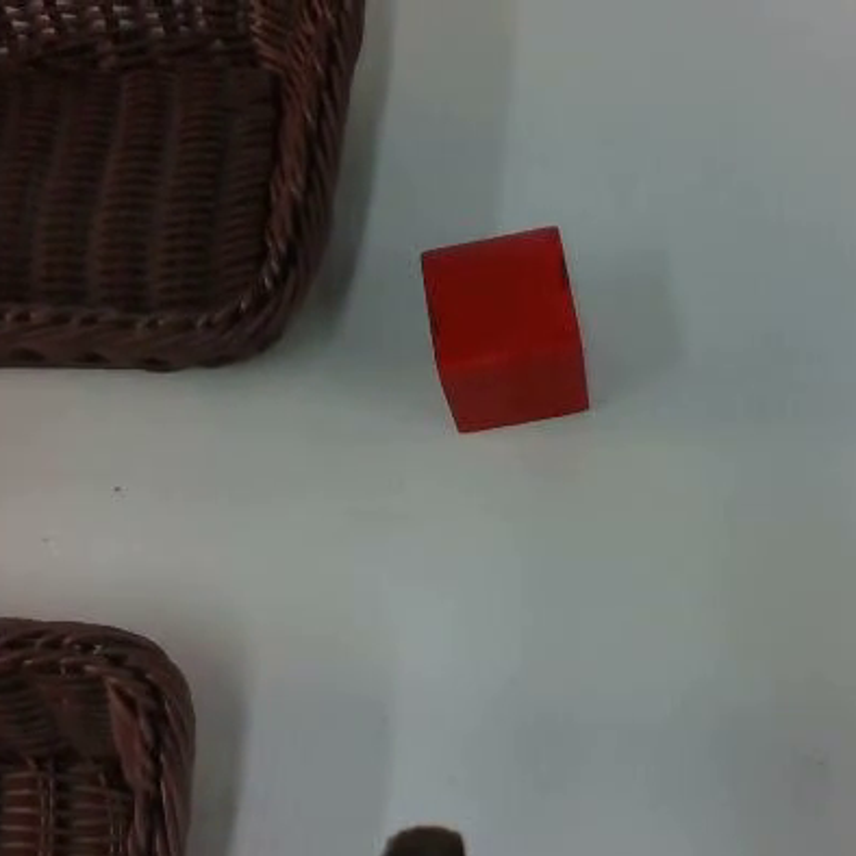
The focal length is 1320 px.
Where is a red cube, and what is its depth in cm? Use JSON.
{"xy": [507, 335], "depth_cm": 44.2}
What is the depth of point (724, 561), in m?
0.456
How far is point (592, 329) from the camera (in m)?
0.496
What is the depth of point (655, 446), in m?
0.475
